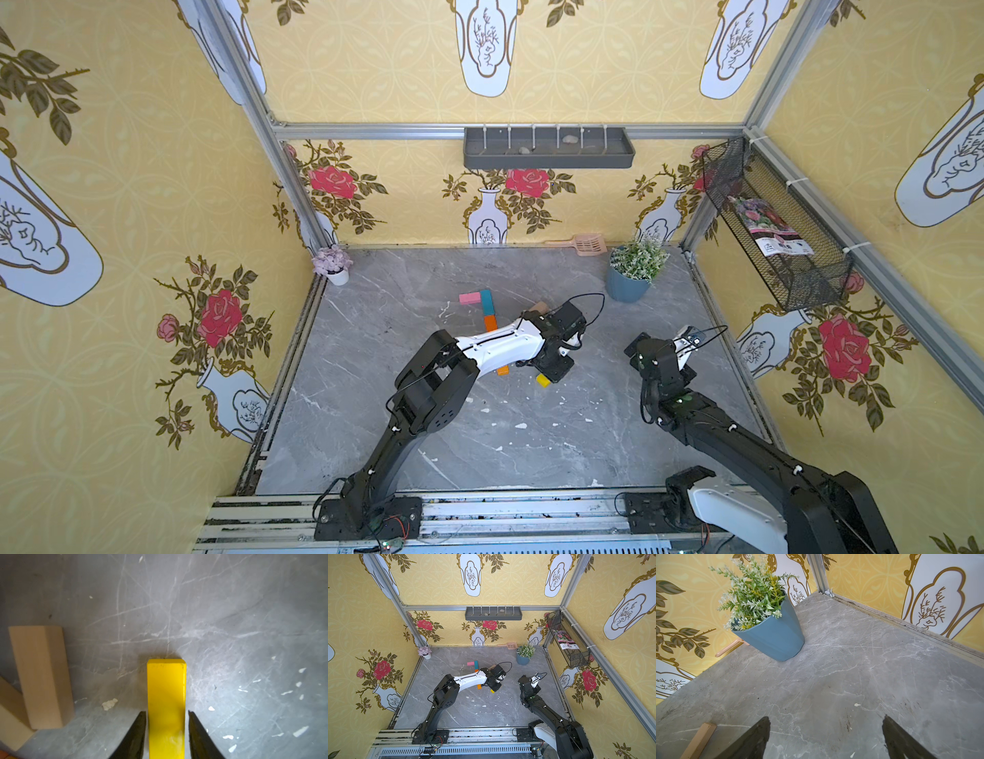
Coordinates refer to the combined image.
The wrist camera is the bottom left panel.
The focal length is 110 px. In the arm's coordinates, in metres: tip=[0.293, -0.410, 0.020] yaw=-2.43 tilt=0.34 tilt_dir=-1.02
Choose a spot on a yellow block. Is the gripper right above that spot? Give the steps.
Yellow block: pixel (166, 687)
Spot straight below the gripper: (165, 718)
Gap right in the image ≈ 0.001 m
Gap up in the image ≈ 0.027 m
Image right, in the arm's axes = (cos(yaw), sin(yaw)) = (cos(-2.43), sin(-2.43)) = (-0.757, -0.653)
Image up, in the arm's axes = (-sin(yaw), cos(yaw)) = (0.653, -0.757)
Move = gap right × image right + gap up × image up = 0.001 × (-0.757, -0.653) + 0.027 × (0.653, -0.757) = (0.017, -0.021) m
Target = tip + move = (0.293, -0.410) + (0.017, -0.021) = (0.310, -0.431) m
Length of the move = √(0.017² + (-0.021)²) = 0.027 m
Lined up (within 0.02 m)? 0.027 ≥ 0.02, so no
